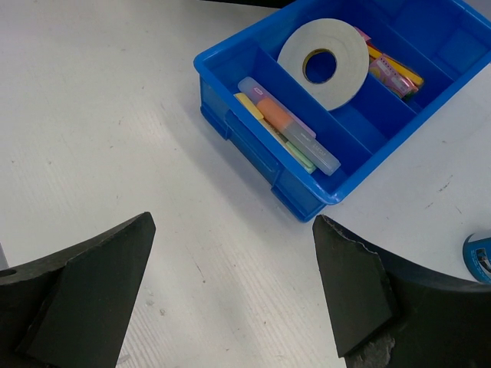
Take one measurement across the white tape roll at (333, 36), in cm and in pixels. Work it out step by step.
Real size ~ 10.4 cm
Opposite edges: (298, 29), (360, 87)
Apparent size = sqrt((360 - 298)**2 + (87 - 29)**2) = 85 px
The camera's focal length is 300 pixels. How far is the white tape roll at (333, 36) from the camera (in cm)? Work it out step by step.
Depth = focal length * real size / apparent size = 300 * 10.4 / 85 = 36.7 cm
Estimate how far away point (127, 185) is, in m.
0.328
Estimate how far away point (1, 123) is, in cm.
33.5
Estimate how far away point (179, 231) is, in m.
0.317
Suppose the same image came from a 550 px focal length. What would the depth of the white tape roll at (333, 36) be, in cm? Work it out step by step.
Depth = focal length * real size / apparent size = 550 * 10.4 / 85 = 67.3 cm
